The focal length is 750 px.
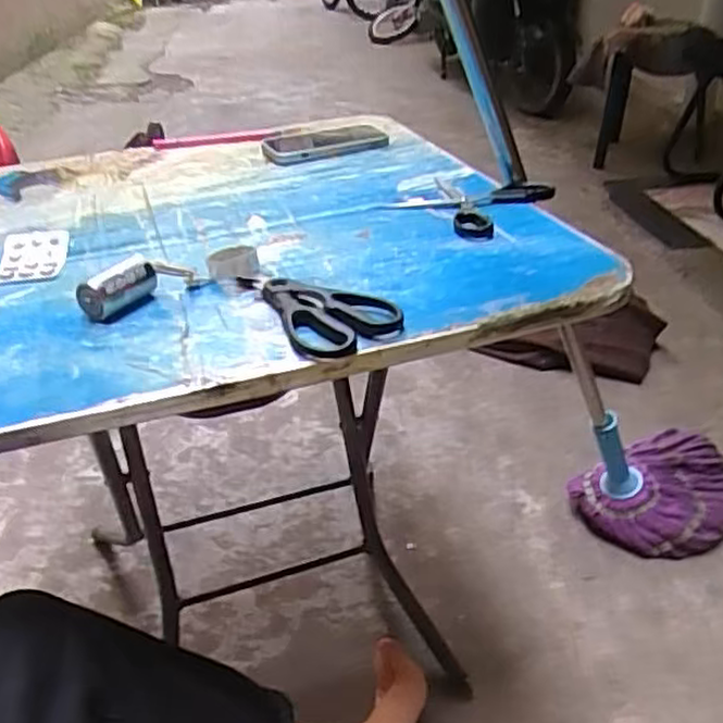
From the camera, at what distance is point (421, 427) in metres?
1.38

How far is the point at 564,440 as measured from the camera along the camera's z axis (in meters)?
1.33

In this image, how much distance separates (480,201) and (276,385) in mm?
330

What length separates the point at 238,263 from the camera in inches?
24.03

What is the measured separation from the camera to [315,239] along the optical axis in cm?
69.2

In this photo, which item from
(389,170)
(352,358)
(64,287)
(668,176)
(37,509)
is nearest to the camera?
(352,358)

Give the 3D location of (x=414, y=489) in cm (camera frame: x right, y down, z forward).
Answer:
(8.7, 21.1, 123.1)

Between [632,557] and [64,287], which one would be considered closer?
[64,287]

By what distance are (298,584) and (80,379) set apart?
2.064ft

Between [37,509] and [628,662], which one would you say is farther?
[37,509]

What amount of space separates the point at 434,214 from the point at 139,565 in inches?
27.62

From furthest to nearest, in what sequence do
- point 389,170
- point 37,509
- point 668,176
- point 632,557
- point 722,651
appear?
1. point 668,176
2. point 37,509
3. point 632,557
4. point 722,651
5. point 389,170

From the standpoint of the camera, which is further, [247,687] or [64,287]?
[247,687]

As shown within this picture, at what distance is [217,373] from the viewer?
50.3cm

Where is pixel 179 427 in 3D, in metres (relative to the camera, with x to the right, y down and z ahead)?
(-0.333, 0.121, 1.368)

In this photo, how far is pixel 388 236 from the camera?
0.69 m

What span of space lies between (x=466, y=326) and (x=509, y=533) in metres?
0.67

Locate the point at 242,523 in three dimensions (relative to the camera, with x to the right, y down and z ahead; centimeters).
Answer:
(-18.9, 25.9, 119.1)

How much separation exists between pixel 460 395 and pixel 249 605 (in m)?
0.62

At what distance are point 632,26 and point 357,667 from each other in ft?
7.28

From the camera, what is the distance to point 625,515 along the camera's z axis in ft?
3.57

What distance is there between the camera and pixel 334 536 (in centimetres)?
115.1

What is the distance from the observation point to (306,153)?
887 mm
